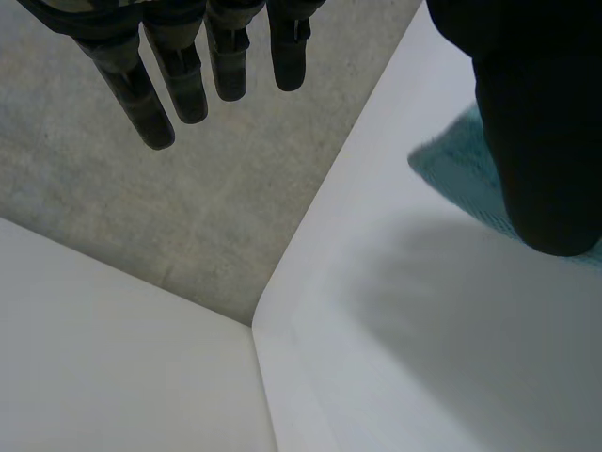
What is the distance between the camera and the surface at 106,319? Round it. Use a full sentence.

The camera sees the surface at 106,319 at a depth of 0.37m.

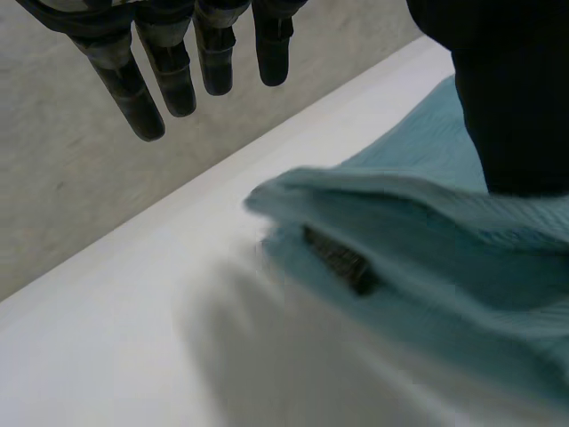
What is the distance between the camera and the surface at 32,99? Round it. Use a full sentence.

The camera sees the surface at 32,99 at a depth of 0.49m.

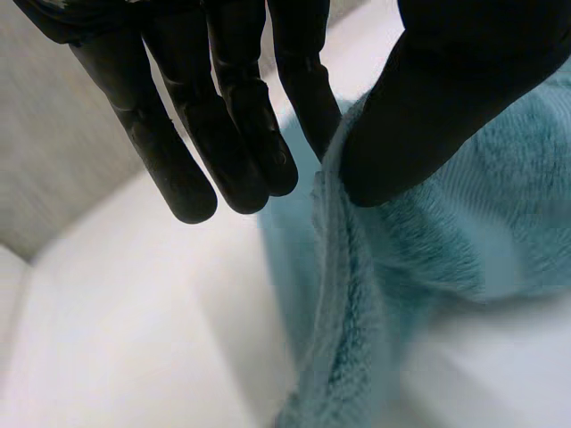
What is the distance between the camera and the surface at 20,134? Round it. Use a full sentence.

The camera sees the surface at 20,134 at a depth of 0.53m.

